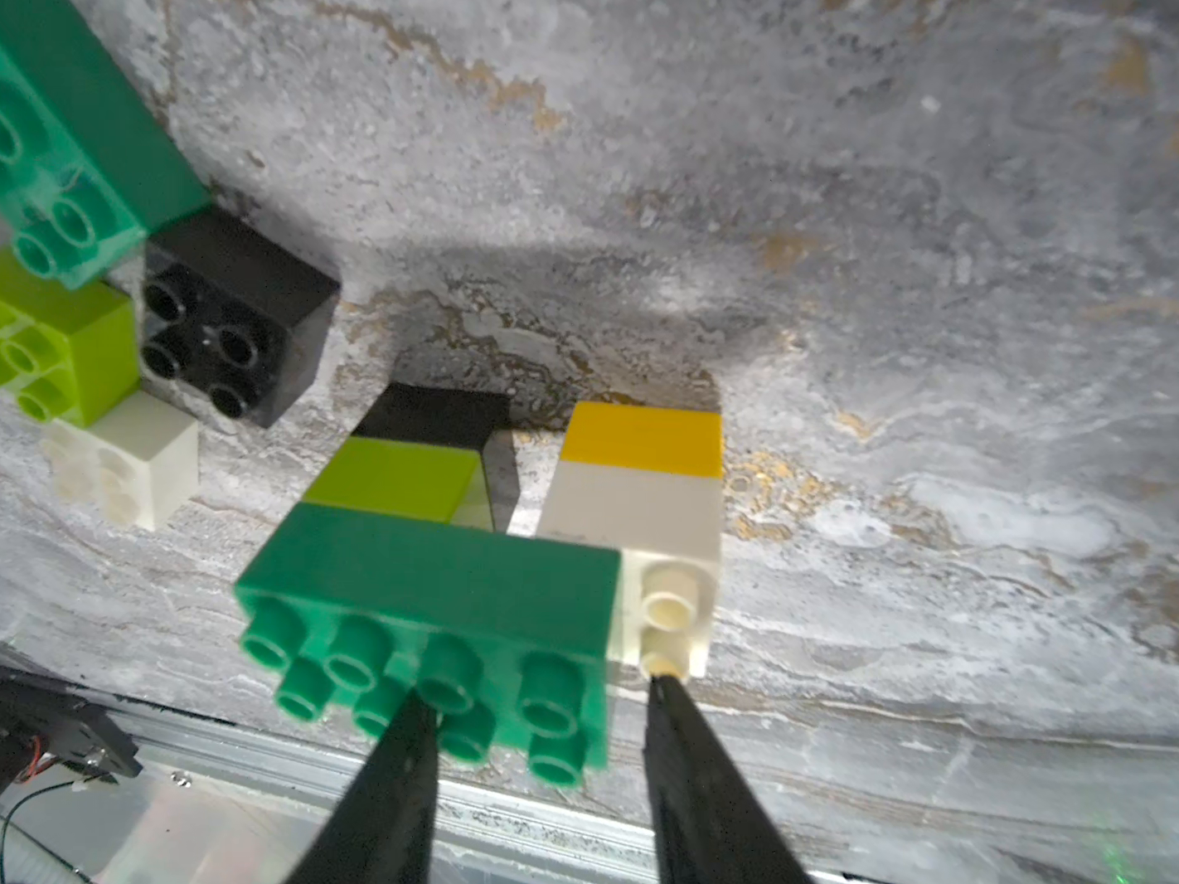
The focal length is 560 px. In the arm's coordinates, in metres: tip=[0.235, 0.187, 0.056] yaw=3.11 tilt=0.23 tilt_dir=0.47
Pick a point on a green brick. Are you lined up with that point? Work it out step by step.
Green brick: pixel (385, 606)
Where the gripper would land: (556, 710)
Gap right in the picture ≈ -0.024 m
Gap up in the picture ≈ 0.026 m
Picture right, in the arm's axes = (cos(yaw), sin(yaw)) = (cos(3.11), sin(3.11)) = (-1.000, 0.032)
Picture up, in the arm's axes = (-sin(yaw), cos(yaw)) = (-0.032, -1.000)
Move = gap right × picture right + gap up × picture up = -0.024 × (-1.000, 0.032) + 0.026 × (-0.032, -1.000) = (0.023, -0.027) m
Goal = tip + move = (0.235, 0.187) + (0.023, -0.027) = (0.258, 0.160) m
Distance to move = √(0.023² + (-0.027)²) = 0.035 m
Lined up (within 0.02 m)? 0.035 ≥ 0.02, so no
